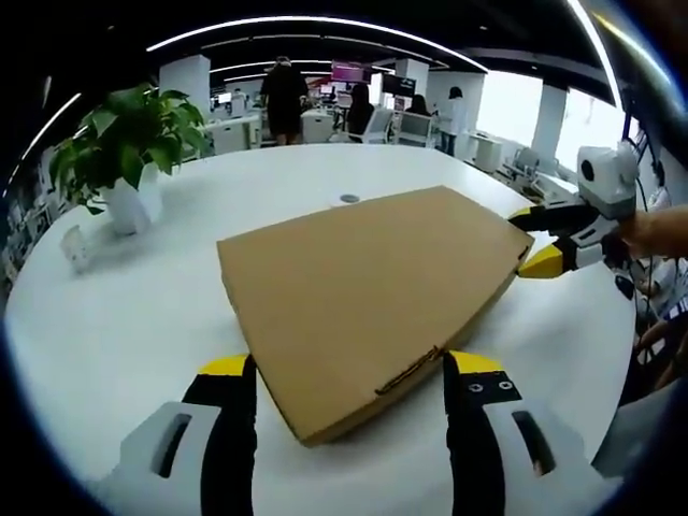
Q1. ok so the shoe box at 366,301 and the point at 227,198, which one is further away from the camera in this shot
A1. The point at 227,198.

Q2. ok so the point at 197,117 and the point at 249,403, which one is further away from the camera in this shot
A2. The point at 197,117.

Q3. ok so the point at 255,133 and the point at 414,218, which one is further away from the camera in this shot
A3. The point at 255,133.

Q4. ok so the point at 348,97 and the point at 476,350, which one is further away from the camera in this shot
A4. The point at 348,97.

